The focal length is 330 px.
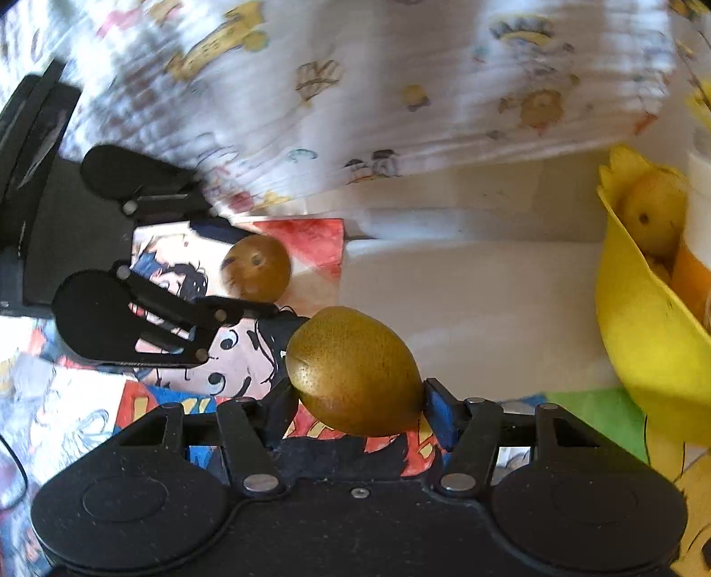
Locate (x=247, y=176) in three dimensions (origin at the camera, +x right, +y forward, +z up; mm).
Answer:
(-75, 217, 79)

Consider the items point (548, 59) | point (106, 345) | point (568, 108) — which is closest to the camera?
point (106, 345)

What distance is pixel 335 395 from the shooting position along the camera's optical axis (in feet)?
0.38

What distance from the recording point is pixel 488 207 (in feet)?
0.83

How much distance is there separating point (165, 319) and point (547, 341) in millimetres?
228

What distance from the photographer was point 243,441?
0.228 feet

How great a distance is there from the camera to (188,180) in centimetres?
18.6

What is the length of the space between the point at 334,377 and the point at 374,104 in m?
0.17

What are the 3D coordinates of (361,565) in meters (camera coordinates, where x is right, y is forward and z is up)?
(0.001, 0.035, -0.039)

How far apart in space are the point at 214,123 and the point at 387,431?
0.19 metres

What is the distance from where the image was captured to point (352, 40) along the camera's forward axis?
0.16 m

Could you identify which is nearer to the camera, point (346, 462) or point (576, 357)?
point (346, 462)

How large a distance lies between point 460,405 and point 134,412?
0.20m

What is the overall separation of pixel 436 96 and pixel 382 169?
2.41 inches

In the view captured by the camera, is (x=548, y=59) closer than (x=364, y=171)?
Yes

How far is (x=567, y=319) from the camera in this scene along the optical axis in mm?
205

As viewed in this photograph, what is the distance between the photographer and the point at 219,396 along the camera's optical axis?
19.1 centimetres

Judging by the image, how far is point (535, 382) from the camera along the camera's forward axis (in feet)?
0.58

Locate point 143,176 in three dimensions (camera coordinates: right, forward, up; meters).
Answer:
(-0.121, 0.157, 0.066)

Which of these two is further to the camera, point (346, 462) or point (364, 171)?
point (364, 171)

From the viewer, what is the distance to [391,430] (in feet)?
0.39

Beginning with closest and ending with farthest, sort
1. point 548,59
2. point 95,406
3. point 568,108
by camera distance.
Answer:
point 548,59 < point 568,108 < point 95,406

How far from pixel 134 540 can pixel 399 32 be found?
0.766 feet
